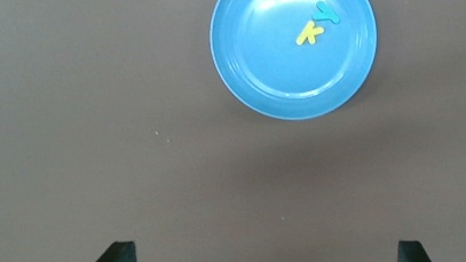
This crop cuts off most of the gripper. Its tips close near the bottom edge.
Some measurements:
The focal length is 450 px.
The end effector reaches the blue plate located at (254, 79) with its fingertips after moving 4.2 cm left, 3.4 cm up and 39.0 cm forward.
